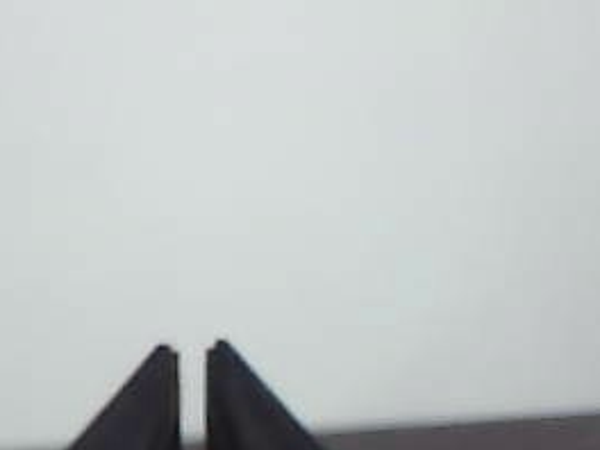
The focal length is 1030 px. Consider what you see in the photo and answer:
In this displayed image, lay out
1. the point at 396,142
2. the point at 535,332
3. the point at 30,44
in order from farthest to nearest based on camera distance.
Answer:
the point at 535,332 > the point at 396,142 > the point at 30,44

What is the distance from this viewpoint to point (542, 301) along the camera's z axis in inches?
32.08

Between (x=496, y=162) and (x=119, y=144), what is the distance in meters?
0.280

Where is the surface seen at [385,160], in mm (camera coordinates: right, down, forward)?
(62, -48, 768)

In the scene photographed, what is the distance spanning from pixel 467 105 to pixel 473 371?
20.4cm

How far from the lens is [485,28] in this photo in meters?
0.764

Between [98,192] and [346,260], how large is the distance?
190 mm

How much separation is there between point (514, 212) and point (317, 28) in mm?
204

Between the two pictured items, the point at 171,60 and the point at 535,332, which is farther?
the point at 535,332

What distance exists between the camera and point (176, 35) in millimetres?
723

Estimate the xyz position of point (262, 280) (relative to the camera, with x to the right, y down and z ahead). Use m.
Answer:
(-0.028, 0.041, 0.769)

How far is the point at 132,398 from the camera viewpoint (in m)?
0.106

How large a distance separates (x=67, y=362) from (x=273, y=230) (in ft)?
0.589

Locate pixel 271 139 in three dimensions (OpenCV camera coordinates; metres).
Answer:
(-0.020, -0.062, 0.750)

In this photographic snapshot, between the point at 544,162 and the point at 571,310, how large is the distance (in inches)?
4.60

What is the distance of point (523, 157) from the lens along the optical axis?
0.788m

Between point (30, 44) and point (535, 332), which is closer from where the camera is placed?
point (30, 44)

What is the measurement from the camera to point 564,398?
0.836 meters

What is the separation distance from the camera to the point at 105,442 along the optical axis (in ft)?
0.318

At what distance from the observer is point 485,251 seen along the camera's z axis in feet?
2.616

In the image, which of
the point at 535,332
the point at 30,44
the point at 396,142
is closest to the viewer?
the point at 30,44

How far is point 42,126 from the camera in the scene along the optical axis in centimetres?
71.5
